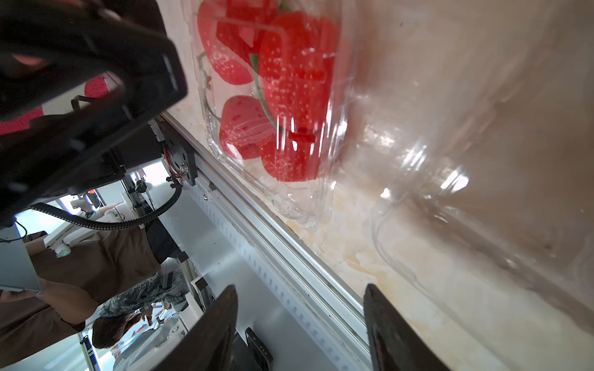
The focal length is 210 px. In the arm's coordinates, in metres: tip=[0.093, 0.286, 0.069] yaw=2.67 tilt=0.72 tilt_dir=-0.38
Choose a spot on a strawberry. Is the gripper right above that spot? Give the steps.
Strawberry: pixel (289, 99)
Where the gripper would land: (357, 229)
Gap right in the picture ≈ -0.030 m
Gap up in the picture ≈ 0.074 m
Picture right, in the arm's axes = (cos(yaw), sin(yaw)) = (cos(2.67), sin(2.67)) = (-0.891, 0.454)
Picture up, in the arm's axes = (-sin(yaw), cos(yaw)) = (-0.454, -0.891)
Move = gap right × picture right + gap up × picture up = -0.030 × (-0.891, 0.454) + 0.074 × (-0.454, -0.891) = (-0.007, -0.080) m
Goal = tip + move = (0.093, 0.286) + (-0.007, -0.080) = (0.086, 0.206) m
Distance to move = √((-0.007)² + (-0.080)²) = 0.080 m
Lined up (within 0.02 m)? 0.080 ≥ 0.02, so no
